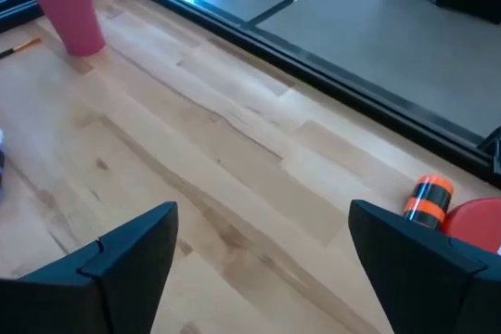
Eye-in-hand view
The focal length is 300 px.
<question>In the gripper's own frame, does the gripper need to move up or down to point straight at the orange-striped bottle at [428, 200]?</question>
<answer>down</answer>
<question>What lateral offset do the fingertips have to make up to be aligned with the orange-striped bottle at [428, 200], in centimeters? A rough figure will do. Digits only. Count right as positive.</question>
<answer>+17</answer>
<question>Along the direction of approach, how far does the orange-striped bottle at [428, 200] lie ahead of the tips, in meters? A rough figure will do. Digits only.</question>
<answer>0.16</answer>
